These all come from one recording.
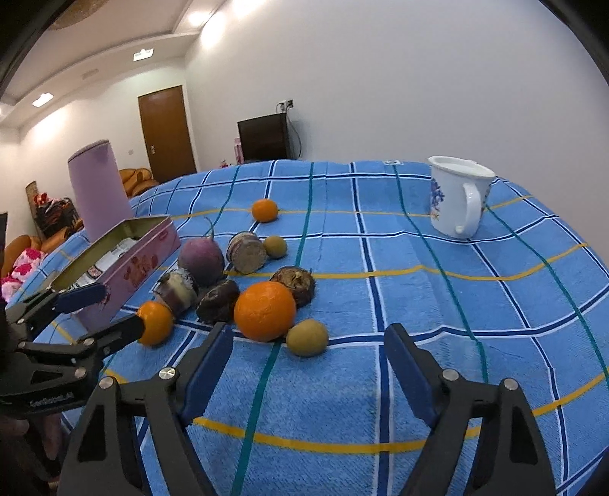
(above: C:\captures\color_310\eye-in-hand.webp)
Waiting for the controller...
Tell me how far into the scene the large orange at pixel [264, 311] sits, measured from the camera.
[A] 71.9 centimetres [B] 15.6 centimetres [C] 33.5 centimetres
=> B
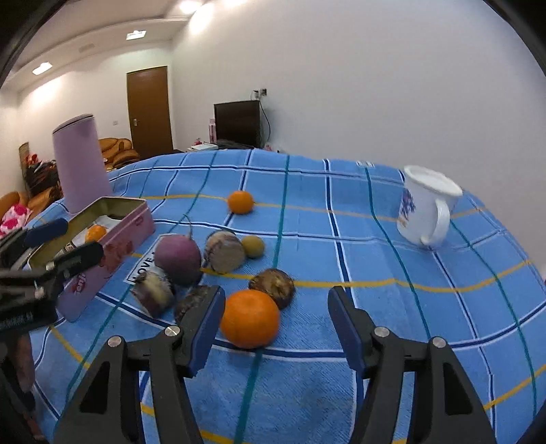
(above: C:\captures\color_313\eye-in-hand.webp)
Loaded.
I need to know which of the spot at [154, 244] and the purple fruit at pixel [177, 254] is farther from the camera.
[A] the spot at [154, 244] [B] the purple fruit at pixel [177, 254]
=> A
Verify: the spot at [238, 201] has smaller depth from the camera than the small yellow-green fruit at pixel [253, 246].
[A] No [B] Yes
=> A
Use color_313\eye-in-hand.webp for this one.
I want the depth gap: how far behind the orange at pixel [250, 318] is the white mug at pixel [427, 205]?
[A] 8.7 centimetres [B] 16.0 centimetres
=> A
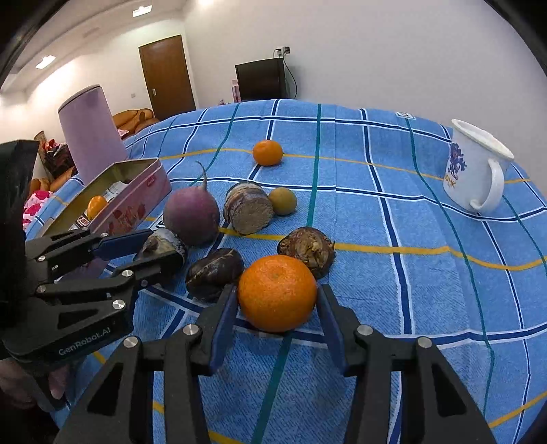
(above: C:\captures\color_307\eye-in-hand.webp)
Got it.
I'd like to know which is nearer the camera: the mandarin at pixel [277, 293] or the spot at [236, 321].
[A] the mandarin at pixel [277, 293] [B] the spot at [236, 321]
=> A
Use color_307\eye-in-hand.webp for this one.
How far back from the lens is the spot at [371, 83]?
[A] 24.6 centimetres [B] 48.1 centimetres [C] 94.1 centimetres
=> C
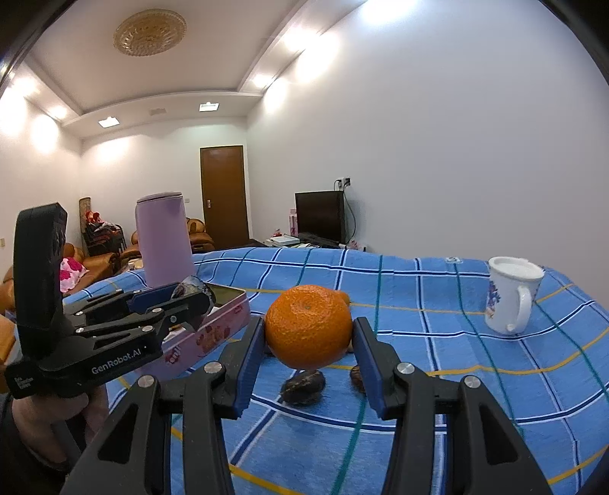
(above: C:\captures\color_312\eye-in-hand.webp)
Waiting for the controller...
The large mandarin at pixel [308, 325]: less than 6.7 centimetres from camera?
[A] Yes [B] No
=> B
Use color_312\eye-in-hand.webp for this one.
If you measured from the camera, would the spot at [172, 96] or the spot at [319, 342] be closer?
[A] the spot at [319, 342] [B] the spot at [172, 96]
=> A
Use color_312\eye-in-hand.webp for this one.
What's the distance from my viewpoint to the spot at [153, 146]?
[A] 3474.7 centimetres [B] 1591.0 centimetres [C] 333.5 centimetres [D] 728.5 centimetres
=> C
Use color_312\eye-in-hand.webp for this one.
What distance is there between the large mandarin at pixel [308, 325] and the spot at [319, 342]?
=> 0.9 centimetres
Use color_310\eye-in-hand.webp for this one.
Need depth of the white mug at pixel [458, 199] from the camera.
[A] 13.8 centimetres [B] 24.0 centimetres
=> B
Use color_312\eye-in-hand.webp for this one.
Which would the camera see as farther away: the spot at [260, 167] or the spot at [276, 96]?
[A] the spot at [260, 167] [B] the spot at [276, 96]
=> A
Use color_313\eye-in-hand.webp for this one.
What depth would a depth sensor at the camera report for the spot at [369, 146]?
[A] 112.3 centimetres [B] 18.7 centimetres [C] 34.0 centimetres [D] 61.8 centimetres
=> A
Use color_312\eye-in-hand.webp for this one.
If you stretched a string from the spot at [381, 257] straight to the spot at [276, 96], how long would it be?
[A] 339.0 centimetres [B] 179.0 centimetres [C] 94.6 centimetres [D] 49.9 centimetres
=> A
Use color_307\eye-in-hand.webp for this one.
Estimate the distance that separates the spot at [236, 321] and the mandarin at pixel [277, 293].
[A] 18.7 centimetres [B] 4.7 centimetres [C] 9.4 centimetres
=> B
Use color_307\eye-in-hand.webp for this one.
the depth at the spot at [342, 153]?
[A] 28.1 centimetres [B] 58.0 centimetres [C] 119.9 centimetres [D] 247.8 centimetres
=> A
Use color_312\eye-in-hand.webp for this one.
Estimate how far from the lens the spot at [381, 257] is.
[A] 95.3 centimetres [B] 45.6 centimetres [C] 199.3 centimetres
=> B
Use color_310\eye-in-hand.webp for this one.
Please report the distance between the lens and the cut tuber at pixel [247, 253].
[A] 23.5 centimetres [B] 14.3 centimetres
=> A
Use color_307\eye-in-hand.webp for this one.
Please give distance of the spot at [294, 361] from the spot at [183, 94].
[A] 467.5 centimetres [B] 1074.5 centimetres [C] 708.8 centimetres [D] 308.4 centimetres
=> A
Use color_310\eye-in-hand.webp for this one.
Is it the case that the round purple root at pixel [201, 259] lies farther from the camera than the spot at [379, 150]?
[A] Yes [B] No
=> B
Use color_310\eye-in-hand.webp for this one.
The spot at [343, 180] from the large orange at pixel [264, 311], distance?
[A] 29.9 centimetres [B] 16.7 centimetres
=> A
